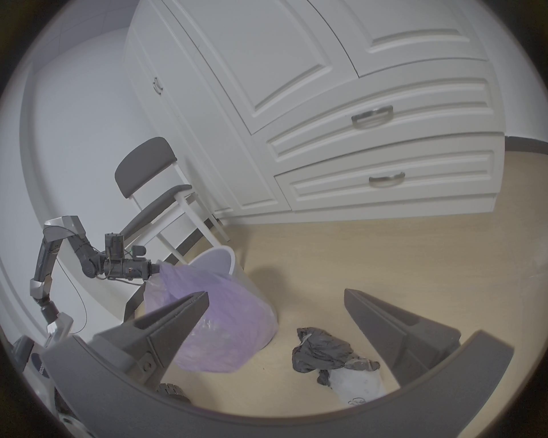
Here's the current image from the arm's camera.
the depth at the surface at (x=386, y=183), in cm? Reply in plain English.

In this image, the depth of the surface at (x=386, y=183) is roughly 37.3cm.

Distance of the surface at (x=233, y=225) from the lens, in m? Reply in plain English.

The range from the camera to the surface at (x=233, y=225) is 1.133m.

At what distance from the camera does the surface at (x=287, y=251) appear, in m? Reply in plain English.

Along the camera's viewing axis, the surface at (x=287, y=251) is 0.600m out.

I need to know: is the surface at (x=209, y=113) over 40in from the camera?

No.

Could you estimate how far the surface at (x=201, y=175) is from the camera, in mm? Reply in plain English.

Relative to the camera, the surface at (x=201, y=175) sits at a depth of 894mm.

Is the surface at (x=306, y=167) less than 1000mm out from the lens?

Yes.

